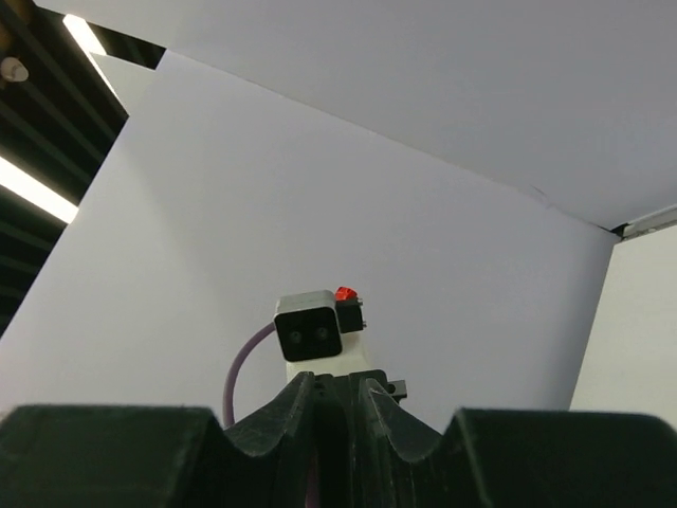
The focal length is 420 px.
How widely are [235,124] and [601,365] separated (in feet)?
2.245

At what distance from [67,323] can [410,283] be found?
56.8cm

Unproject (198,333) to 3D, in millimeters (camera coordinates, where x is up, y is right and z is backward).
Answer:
(-131, -223, -671)

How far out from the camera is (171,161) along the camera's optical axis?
71.0cm

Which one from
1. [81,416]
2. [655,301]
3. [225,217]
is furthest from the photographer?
[225,217]

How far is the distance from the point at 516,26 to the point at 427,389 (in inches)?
21.96

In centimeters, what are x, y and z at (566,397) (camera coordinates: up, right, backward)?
(-21.4, 34.0, -61.0)

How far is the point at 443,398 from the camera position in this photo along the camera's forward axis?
28.21 inches

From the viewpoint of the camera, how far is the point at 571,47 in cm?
50.4

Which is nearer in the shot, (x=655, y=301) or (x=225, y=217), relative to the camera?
(x=655, y=301)

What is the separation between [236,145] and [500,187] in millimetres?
492

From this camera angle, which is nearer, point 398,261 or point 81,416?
point 81,416

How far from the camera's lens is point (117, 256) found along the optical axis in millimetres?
672

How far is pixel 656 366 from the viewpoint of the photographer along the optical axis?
48.3cm

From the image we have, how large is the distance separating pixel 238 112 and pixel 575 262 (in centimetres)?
65.6

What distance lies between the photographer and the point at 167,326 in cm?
66.4

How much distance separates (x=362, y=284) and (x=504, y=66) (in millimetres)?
393

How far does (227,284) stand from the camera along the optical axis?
0.687m

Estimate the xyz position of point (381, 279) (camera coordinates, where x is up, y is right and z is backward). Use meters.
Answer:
(-0.048, 0.079, -0.730)

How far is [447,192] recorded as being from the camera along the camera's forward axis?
0.771 meters

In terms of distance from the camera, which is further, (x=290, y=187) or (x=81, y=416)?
(x=290, y=187)

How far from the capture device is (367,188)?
0.754 metres

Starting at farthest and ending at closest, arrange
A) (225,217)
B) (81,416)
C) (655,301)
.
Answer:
(225,217) > (655,301) > (81,416)
